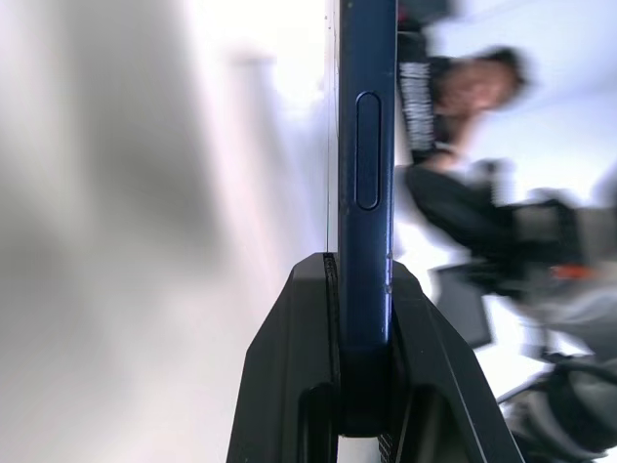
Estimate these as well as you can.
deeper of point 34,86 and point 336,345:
point 34,86
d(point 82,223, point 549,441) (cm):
33.7
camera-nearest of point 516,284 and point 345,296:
point 345,296
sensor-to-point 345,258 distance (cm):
6.4
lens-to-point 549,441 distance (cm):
28.1
